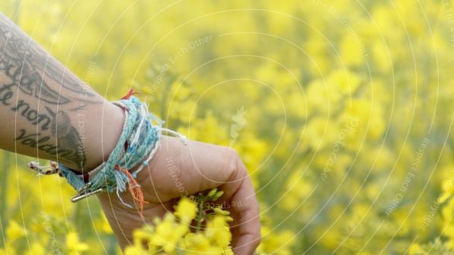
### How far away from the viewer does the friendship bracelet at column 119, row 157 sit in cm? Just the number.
78.6

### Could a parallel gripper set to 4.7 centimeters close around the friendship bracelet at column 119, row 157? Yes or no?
no

